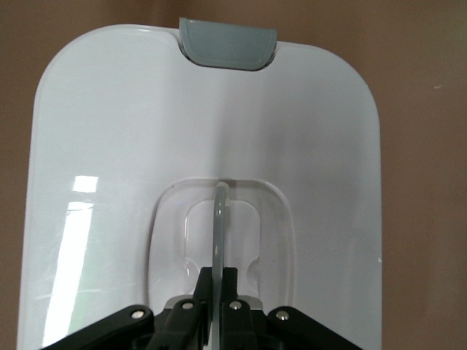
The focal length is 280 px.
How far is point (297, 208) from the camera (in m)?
0.205
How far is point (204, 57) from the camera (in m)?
0.188
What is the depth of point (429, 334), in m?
0.390
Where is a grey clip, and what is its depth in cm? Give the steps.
Position in the image: (217, 45)
Endpoints: (182, 40), (273, 52)
Span in pixels = √((273 - 182)² + (52 - 40)²) = 92 px
Physical span ≈ 6.1 cm
Depth = focal length · physical span / span in pixels = 280 · 6.1 / 92 = 18.6 cm
